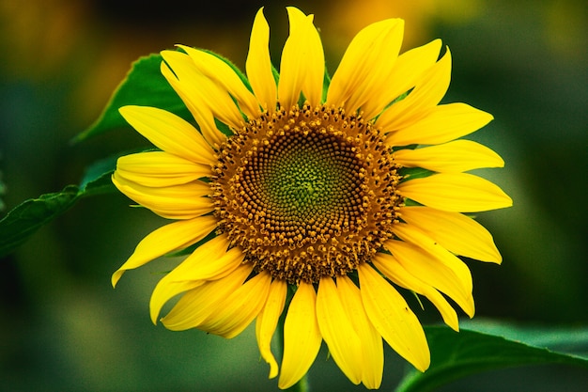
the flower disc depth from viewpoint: 512 millimetres
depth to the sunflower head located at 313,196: 513 millimetres
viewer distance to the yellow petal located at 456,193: 487 millimetres
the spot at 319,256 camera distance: 505 millimetres
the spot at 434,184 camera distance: 489 millimetres
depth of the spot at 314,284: 505 millimetres
